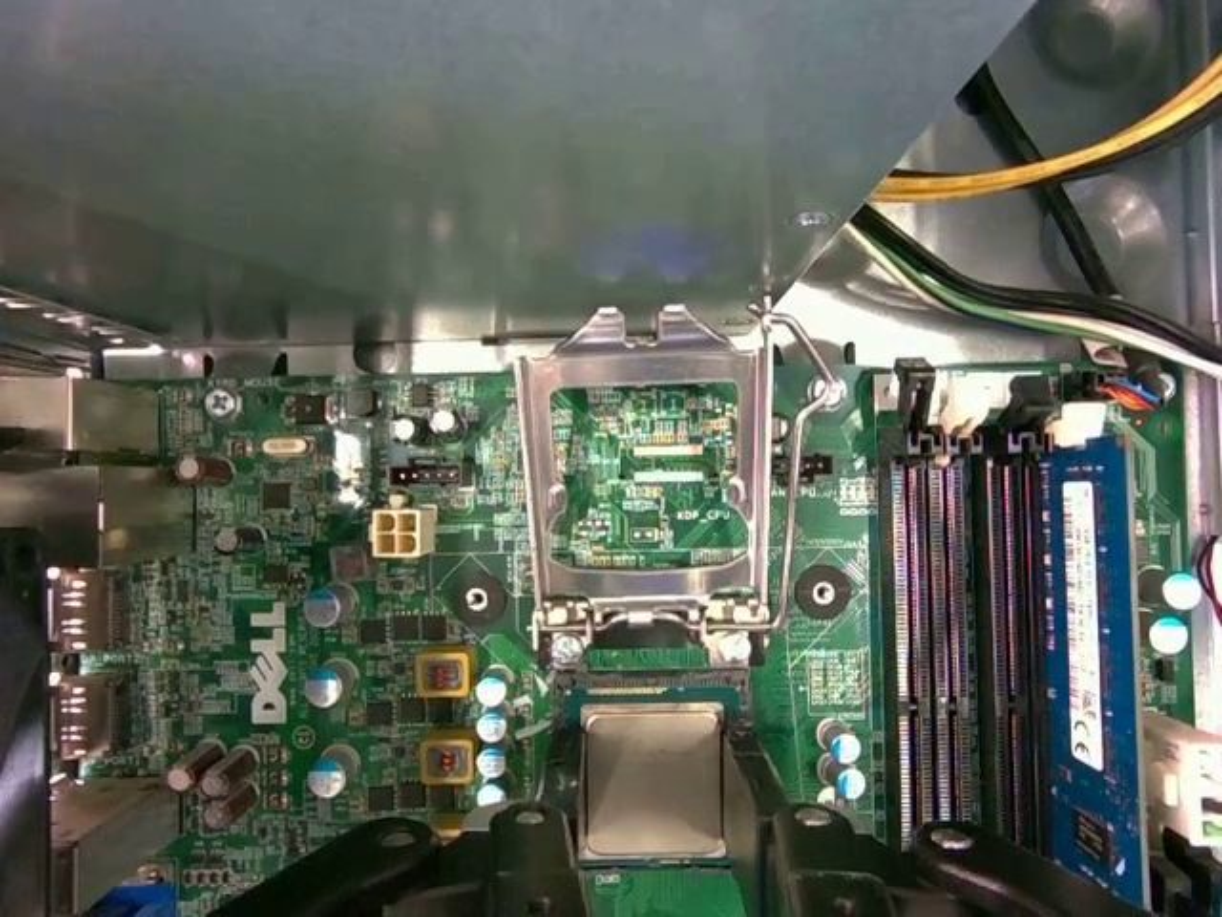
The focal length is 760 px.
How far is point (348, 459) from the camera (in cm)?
16.6
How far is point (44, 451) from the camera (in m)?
0.138
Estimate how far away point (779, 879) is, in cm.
9.9
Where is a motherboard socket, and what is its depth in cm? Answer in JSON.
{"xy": [650, 679], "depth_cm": 15.9}
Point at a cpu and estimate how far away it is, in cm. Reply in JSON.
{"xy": [652, 778], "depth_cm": 15.7}
